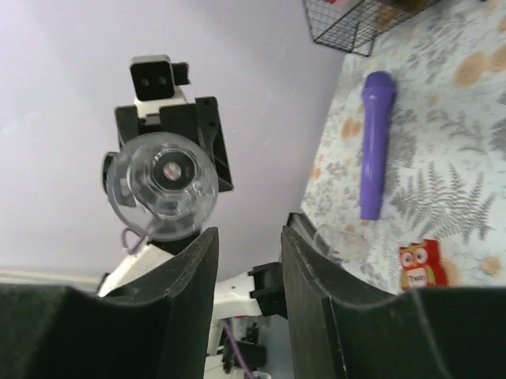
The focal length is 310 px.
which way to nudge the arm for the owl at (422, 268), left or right Right.
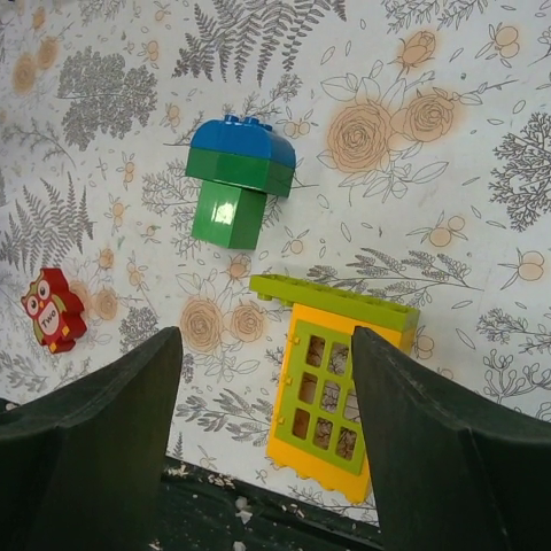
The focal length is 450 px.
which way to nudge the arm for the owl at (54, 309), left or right Left.
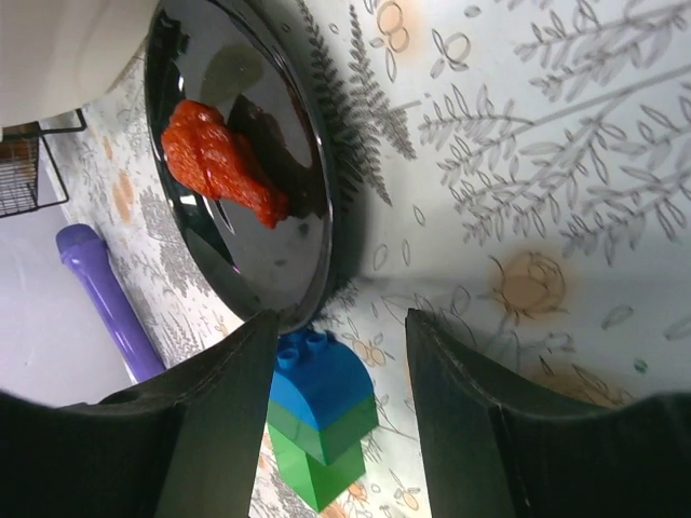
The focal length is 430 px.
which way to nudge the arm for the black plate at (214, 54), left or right Left.
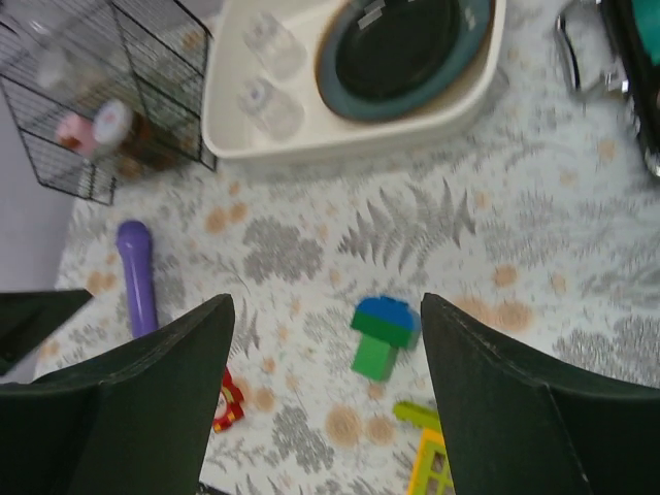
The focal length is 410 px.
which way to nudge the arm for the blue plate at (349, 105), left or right Right.
